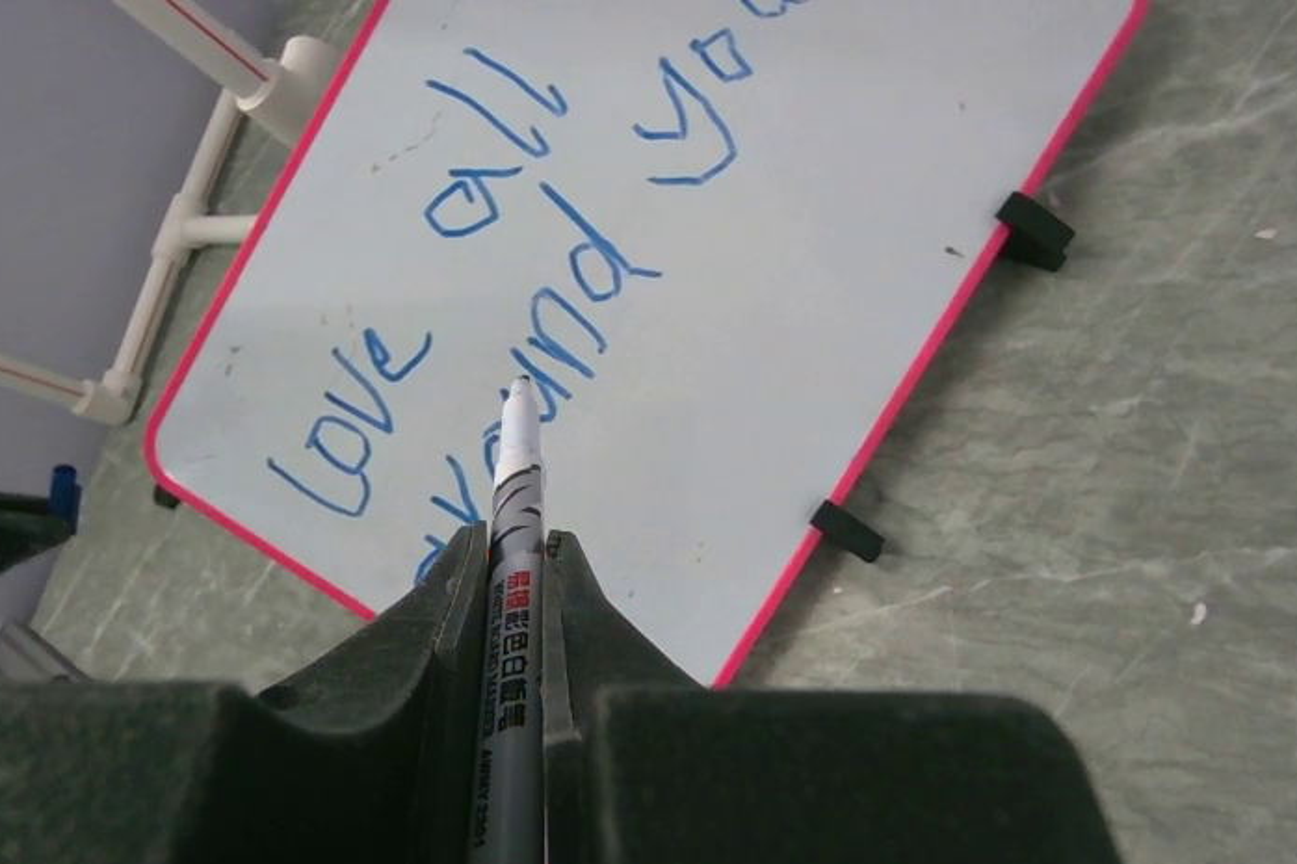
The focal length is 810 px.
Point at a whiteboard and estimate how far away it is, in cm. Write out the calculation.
Location: (643, 203)
Opposite edges: (348, 59), (901, 401)
Apparent size = √((901 - 348)² + (401 - 59)²) = 650 px
Actual size ≈ 29.8 cm
Depth = focal length × actual size / apparent size = 810 × 29.8 / 650 = 37.1 cm
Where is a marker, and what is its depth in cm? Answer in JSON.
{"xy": [511, 608], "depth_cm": 10.1}
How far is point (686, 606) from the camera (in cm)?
36.1
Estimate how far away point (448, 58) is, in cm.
37.2
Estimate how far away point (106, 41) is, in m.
0.764
